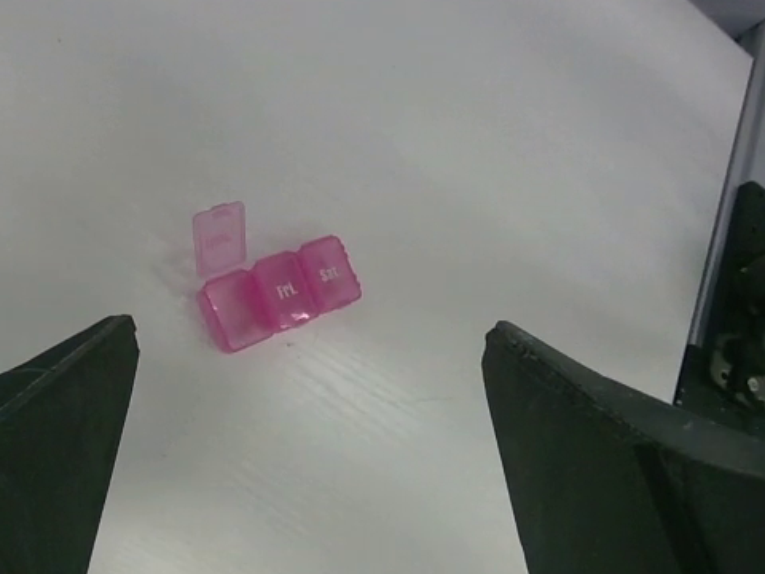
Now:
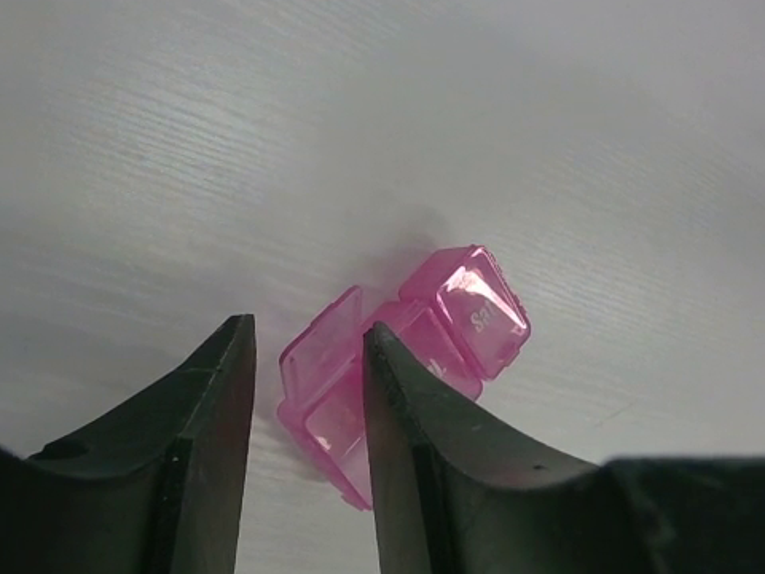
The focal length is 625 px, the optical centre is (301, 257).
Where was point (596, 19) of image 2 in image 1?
[458, 158]
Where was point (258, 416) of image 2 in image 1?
[187, 295]
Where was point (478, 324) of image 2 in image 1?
[325, 276]
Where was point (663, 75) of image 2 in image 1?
[506, 202]
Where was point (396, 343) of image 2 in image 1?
on the gripper
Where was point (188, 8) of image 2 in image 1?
[207, 92]
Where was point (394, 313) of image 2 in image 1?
[277, 259]
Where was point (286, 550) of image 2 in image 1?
[181, 376]
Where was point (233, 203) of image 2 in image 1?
[204, 184]
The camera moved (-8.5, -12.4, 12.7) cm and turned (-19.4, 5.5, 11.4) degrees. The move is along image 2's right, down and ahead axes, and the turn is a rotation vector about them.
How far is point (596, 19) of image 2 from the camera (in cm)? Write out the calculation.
Match in image 1: (458, 158)
Lens distortion: small
With the camera's turn undone = (458, 158) rotated by (19.4, -5.5, -11.4) degrees = (364, -103)
Shift in x = 364 - 596 = -232 px
Pixels from centre = 364 - 301 = 63 px
Depth = (focal length · move right - pixels from centre · move ahead) / shift = (625 · (-8.5) - 63 · 12.7) / (-232) = (-5312.5 - 800.1) / (-232) = -6112.6 / (-232) = 26.3 cm
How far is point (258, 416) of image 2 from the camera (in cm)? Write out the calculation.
Match in image 1: (187, 295)
Lens distortion: small
With the camera's turn undone = (187, 295) rotated by (19.4, -5.5, -11.4) degrees = (107, 108)
Shift in y = 108 - 416 = -308 px
Pixels from centre = 108 - 257 = -149 px
Depth = (focal length · move down - pixels from centre · move ahead) / shift = (625 · (-12.4) - (-149) · 12.7) / (-308) = (-7750 - (-1892.3)) / (-308) = -5857.7 / (-308) = 19.0 cm
